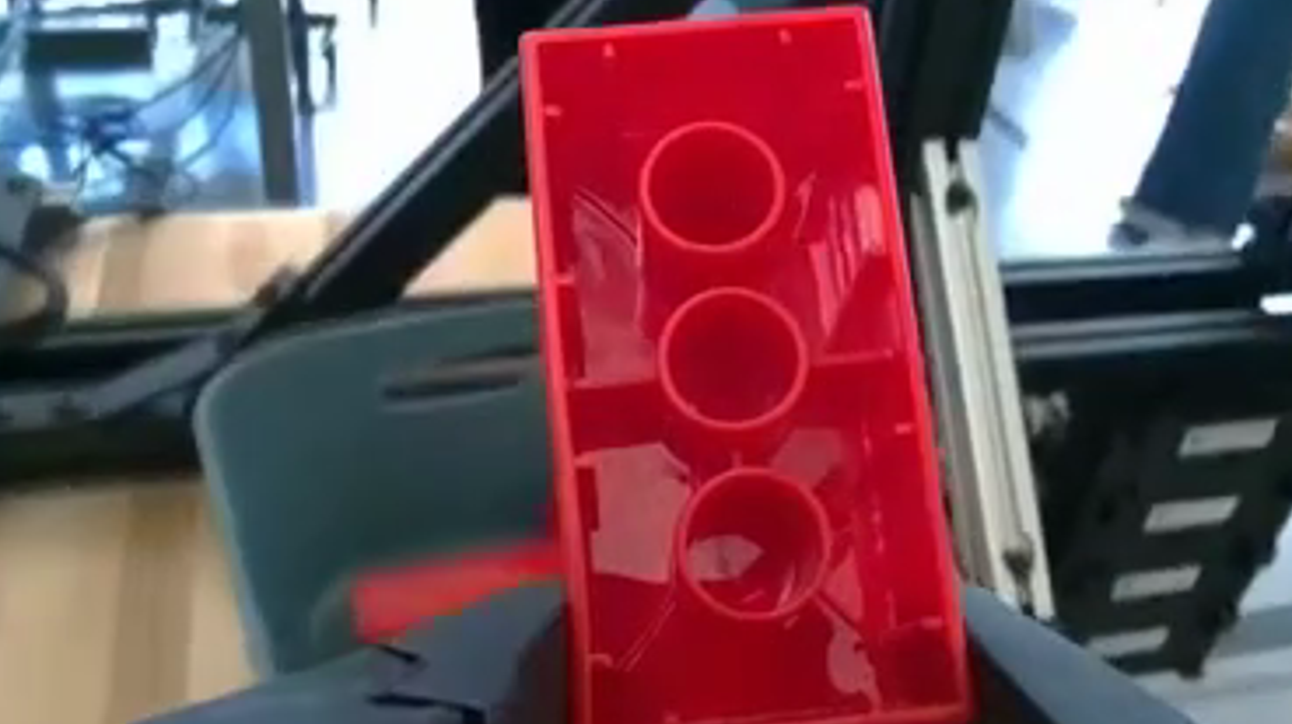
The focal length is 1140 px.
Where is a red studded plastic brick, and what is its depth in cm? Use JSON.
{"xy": [758, 571], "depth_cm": 9.5}
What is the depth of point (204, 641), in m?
0.31
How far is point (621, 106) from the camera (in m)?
0.10
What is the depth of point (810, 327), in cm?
9.9
